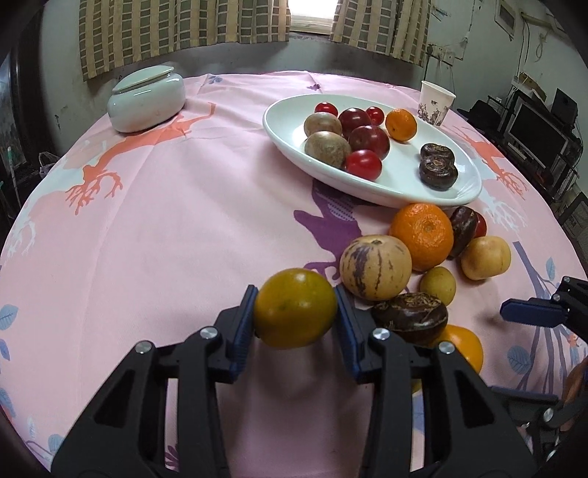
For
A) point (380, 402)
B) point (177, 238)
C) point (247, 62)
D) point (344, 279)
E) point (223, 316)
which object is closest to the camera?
point (380, 402)

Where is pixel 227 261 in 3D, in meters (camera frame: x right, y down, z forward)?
(-0.042, 0.018, 0.139)

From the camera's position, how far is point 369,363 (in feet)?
0.215

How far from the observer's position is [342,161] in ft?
0.596

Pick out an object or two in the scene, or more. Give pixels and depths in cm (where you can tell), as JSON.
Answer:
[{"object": "yellow-green citrus", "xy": [295, 308], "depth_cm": 9.0}, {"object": "white plate", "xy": [294, 142]}, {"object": "striped melon", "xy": [375, 267], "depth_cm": 10.6}, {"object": "pink tablecloth", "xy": [176, 221], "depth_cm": 15.5}]

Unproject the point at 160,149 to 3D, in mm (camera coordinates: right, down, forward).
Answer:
(-156, -98, 218)

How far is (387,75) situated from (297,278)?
1.179 m

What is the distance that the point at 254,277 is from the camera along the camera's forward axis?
5.26 inches

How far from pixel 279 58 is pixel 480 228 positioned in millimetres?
975

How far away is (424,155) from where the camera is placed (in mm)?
222

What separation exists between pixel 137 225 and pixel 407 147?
313 millimetres

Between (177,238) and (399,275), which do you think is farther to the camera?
(177,238)

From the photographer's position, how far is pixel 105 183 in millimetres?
177

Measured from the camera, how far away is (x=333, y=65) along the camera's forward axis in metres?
0.799

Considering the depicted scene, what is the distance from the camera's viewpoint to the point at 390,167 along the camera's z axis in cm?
21.7

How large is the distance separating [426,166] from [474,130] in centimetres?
39.8

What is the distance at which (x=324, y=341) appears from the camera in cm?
11.2

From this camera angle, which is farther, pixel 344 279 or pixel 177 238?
pixel 177 238
